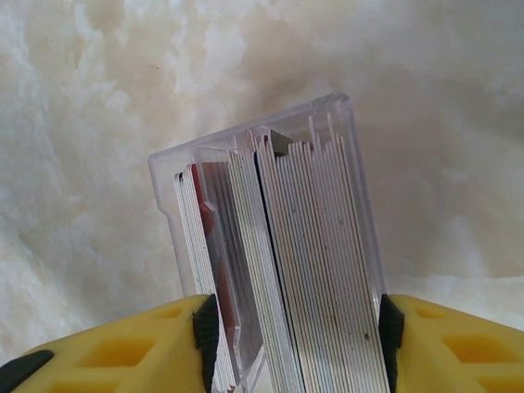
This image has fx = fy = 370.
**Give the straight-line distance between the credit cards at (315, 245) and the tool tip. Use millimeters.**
18

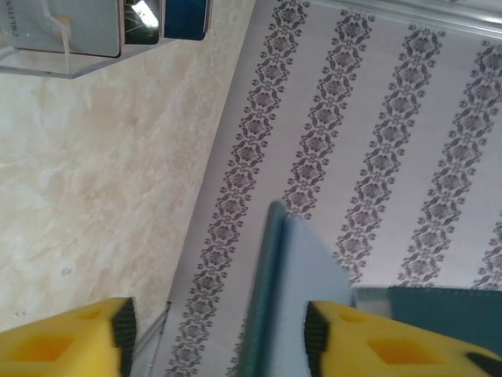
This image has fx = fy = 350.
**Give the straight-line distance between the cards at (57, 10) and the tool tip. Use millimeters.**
153

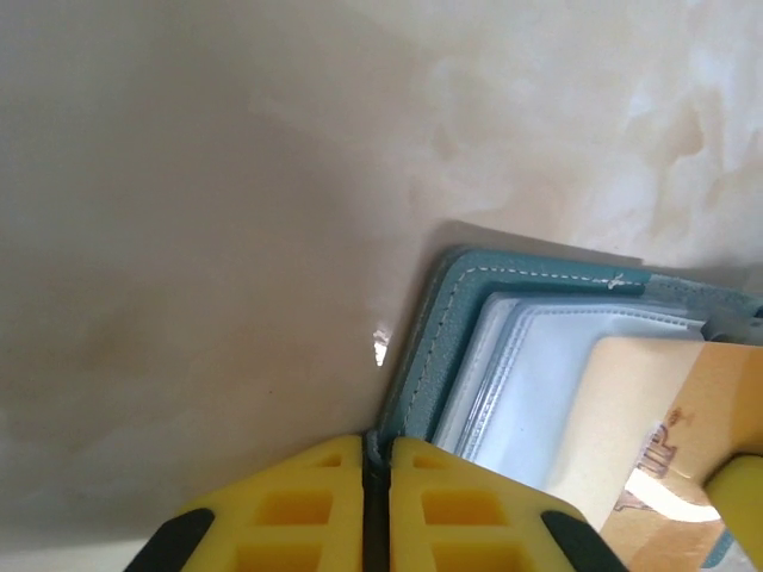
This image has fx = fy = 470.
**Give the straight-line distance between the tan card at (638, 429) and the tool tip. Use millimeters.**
65

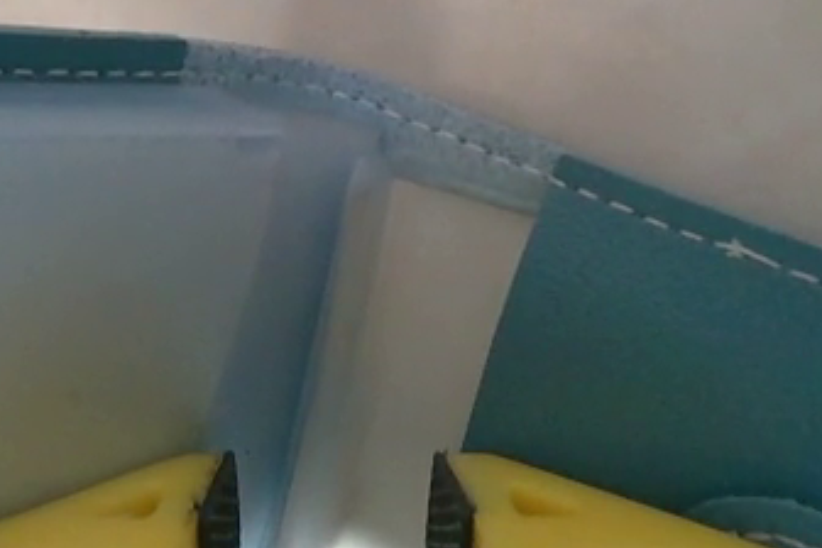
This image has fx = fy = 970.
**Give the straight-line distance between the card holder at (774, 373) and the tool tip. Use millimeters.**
42

